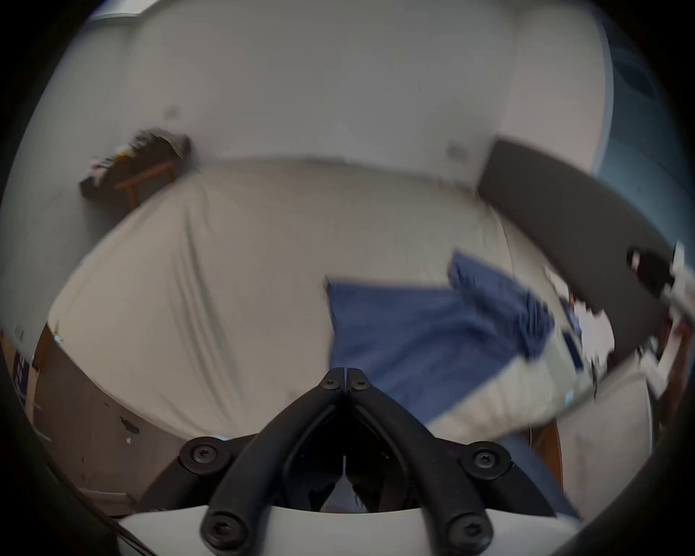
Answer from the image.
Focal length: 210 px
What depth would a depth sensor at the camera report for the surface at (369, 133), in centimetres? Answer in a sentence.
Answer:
It's roughly 77.1 cm from the lens.
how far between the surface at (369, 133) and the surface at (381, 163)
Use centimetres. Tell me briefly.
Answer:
About 15.4 cm, straight-line.
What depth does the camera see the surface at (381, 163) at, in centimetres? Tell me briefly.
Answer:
Maybe 85.9 cm.
